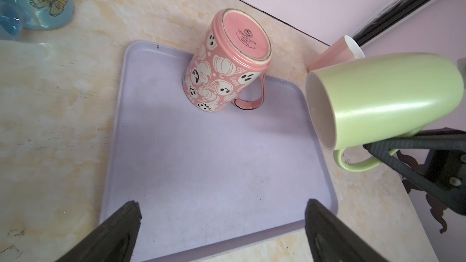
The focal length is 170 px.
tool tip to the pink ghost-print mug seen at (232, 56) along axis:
0.13 metres
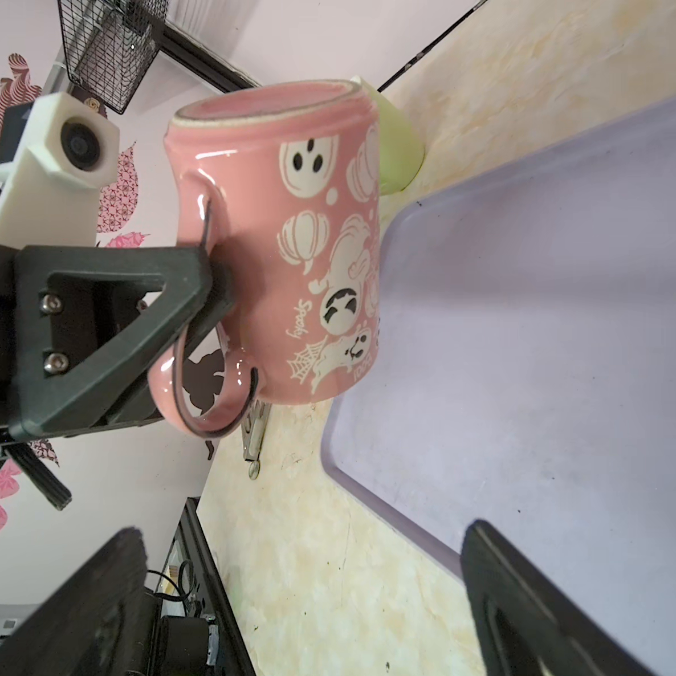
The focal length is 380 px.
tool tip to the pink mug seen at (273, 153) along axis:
0.07 metres
